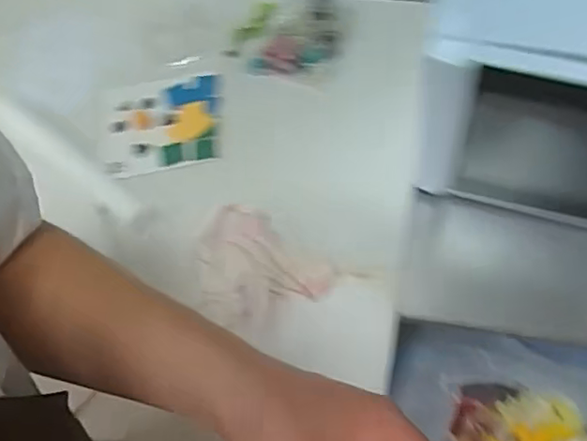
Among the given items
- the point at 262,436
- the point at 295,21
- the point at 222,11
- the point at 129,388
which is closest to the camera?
the point at 262,436

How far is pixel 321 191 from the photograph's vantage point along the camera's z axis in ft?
2.519

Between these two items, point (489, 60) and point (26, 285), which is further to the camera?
point (489, 60)

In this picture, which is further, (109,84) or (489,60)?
(109,84)

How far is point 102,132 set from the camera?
84.7cm

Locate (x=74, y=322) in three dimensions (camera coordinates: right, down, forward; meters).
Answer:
(-0.124, 0.059, 0.345)

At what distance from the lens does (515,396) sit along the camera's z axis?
108.7 centimetres

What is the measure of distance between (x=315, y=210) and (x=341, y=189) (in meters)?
0.051

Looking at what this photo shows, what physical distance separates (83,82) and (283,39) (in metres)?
0.327

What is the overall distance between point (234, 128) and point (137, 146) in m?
0.138

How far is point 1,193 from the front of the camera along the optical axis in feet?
1.111

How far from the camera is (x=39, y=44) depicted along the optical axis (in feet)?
3.247

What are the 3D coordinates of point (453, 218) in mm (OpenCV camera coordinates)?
(212, -3, 729)

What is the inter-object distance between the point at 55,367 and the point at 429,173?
0.484m

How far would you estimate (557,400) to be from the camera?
3.517ft

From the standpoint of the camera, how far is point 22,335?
0.368 metres

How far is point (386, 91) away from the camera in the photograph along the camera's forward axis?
0.754 metres

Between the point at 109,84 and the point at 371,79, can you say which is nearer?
the point at 371,79

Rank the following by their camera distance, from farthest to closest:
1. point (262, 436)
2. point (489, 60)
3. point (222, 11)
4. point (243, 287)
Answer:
point (222, 11), point (243, 287), point (489, 60), point (262, 436)

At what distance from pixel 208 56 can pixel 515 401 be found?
0.859 m

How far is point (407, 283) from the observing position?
30.96 inches

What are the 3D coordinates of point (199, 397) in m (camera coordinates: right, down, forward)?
(-0.049, 0.095, 0.315)

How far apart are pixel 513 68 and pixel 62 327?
1.341ft
